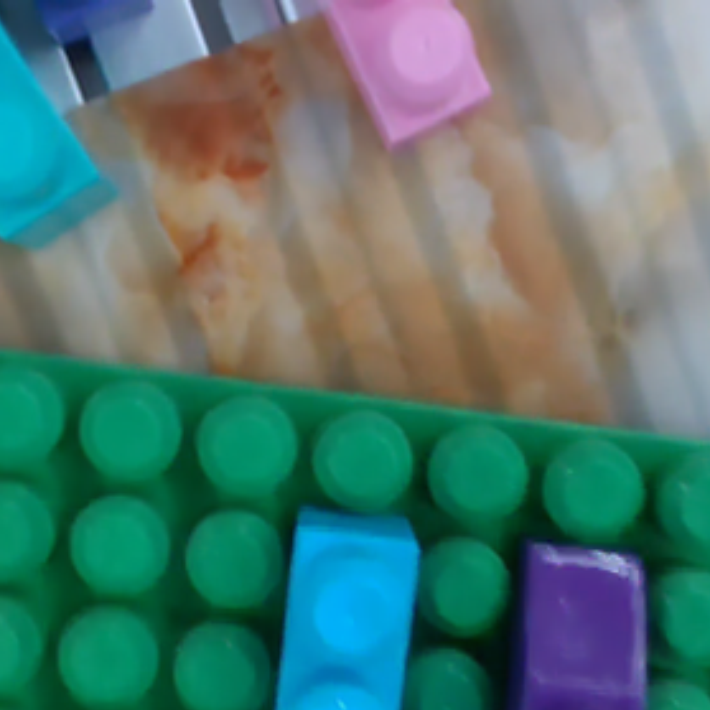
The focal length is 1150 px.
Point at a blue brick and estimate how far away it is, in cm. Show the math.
Location: (347, 632)
Endpoints: (283, 634), (407, 649)
Size in the image = √((407 − 283)² + (649 − 634)²) = 125 px
Physical size ≈ 3.2 cm
Distance = focal length × physical size ÷ size in the image = 1150 × 3.2 ÷ 125 = 29.4 cm
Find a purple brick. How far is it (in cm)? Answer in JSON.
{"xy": [576, 675], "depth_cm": 29.9}
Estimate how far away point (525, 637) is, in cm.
30.5
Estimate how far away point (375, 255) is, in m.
0.347
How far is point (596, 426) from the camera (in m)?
0.353
